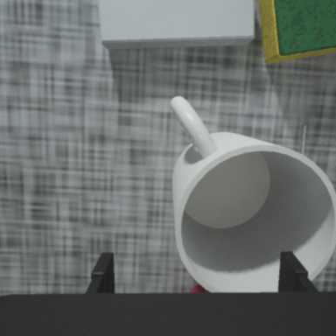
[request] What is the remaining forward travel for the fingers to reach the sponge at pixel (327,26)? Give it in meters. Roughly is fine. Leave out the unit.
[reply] 0.09
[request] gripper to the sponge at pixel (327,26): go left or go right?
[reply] right
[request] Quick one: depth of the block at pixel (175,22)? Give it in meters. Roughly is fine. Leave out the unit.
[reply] 0.21
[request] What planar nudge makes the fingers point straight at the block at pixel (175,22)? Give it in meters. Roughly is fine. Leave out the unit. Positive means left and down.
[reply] [+0.01, -0.13]
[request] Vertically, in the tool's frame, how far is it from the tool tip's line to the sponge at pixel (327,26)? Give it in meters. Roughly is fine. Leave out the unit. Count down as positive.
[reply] -0.13
